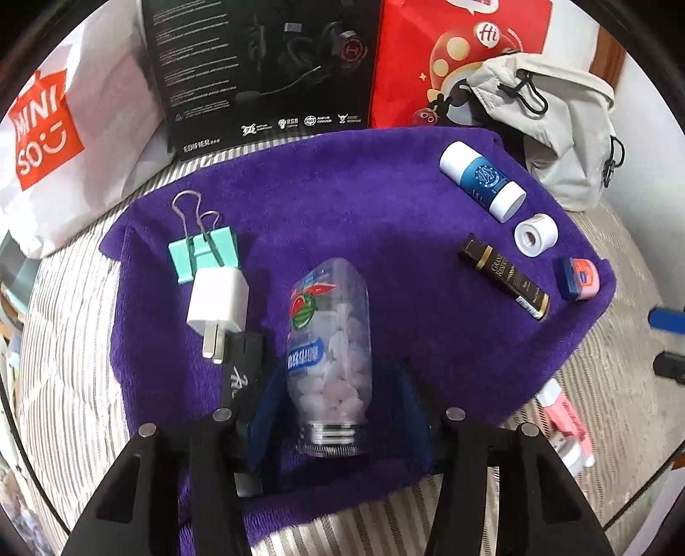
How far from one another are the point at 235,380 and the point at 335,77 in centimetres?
26.5

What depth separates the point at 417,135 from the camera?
0.631ft

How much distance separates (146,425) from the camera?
0.204 ft

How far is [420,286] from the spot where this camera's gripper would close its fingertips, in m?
0.07

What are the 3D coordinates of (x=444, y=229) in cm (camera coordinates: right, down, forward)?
(7.7, -4.9, 17.6)

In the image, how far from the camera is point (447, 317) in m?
0.14

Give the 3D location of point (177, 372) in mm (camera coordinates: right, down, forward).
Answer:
(-84, 39, 114)

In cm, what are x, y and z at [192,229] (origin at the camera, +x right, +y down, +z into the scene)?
(-10.3, -4.8, 16.1)

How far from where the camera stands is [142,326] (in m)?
0.11

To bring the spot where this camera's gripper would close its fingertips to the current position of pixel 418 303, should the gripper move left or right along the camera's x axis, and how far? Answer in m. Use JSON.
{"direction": "right", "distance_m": 0.046}

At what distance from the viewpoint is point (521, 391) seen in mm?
118

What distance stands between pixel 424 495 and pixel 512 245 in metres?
0.19

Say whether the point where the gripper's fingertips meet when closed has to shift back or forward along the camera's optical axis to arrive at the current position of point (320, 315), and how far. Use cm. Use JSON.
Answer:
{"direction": "back", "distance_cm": 2.7}

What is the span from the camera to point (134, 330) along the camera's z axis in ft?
0.34

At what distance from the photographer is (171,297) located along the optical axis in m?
0.14

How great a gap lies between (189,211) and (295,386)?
0.14m

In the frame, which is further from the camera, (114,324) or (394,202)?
(394,202)

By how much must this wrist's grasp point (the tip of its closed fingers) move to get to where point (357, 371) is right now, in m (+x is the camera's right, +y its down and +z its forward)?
(0.007, -0.006, -0.034)

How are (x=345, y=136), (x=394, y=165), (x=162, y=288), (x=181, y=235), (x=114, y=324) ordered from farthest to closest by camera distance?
(x=394, y=165), (x=345, y=136), (x=181, y=235), (x=162, y=288), (x=114, y=324)

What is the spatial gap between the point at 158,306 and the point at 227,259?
51mm

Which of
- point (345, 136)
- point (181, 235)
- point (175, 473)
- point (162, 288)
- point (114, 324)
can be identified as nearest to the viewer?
point (175, 473)

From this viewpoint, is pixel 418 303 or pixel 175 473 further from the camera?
pixel 418 303

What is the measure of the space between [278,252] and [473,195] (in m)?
0.16

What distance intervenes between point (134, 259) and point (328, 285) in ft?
0.40

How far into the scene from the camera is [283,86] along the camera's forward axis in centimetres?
18.4

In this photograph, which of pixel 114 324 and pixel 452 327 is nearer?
pixel 114 324

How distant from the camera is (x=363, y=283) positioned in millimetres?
119
